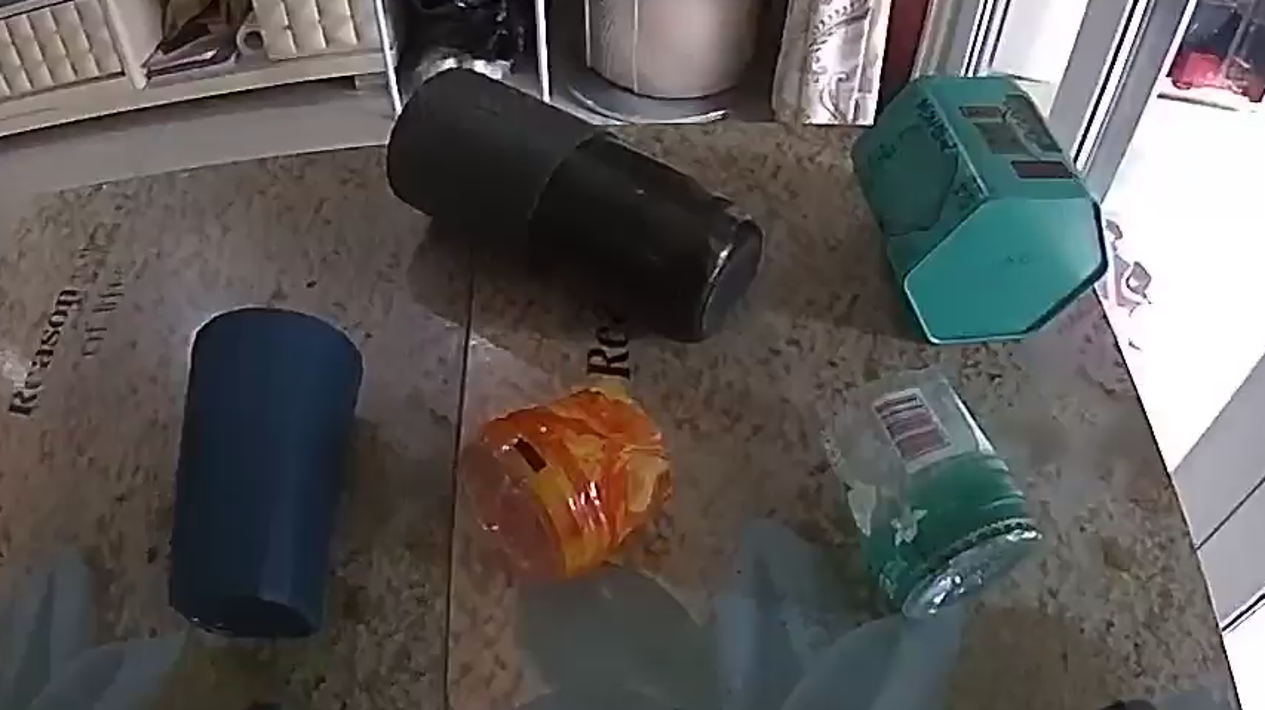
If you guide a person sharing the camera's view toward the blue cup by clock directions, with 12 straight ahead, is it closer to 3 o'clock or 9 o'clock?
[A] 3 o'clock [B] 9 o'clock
[B]
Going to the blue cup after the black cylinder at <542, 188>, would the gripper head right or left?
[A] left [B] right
[A]
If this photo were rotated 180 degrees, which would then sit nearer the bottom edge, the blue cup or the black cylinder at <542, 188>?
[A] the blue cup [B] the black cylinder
[B]
